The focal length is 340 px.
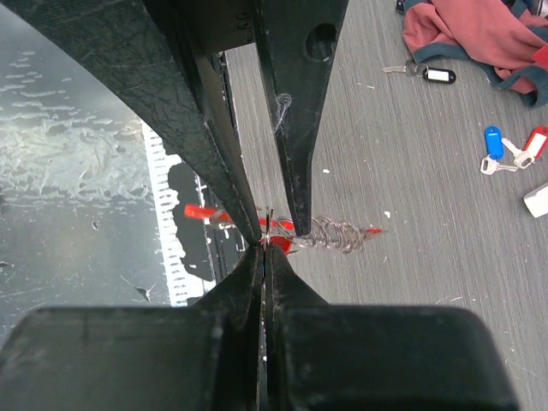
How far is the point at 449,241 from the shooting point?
0.471 metres

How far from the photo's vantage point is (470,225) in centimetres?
47.1

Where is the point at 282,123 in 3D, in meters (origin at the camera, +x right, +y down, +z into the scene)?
(0.004, -0.024, 0.095)

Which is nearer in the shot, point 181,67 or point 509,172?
point 181,67

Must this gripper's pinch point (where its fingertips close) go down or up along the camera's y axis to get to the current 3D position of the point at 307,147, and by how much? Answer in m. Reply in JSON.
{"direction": "up", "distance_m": 0.037}

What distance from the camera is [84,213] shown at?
19.26 inches

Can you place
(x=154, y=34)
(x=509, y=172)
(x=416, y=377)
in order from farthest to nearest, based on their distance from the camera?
(x=509, y=172) > (x=154, y=34) > (x=416, y=377)

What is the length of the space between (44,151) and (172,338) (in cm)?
57.2

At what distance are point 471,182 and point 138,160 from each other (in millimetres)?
479

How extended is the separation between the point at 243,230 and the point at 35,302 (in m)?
0.505

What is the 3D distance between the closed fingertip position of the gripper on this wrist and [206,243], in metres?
0.345

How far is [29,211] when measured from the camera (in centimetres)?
49.1

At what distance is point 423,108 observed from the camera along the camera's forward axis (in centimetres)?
47.7

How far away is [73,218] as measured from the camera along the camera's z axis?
489mm

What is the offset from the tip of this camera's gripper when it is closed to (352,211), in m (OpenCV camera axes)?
(0.120, -0.014, 0.328)

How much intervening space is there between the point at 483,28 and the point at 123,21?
0.513 m

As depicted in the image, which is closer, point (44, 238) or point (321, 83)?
point (321, 83)

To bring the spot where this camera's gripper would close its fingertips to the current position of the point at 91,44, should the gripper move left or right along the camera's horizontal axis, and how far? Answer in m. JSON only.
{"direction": "left", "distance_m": 0.033}

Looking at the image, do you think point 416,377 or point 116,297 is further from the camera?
point 116,297

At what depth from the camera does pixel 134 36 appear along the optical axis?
0.219ft

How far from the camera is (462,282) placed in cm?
46.9

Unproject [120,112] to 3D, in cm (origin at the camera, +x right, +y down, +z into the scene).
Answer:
(-21.9, -14.2, 49.2)

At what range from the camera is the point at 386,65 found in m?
0.481

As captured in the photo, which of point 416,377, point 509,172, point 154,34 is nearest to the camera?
point 416,377

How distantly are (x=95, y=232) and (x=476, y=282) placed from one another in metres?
0.550

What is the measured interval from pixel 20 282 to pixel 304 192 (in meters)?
0.542

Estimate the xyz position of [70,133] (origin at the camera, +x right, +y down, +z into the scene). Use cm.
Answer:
(-29.4, -11.3, 49.3)
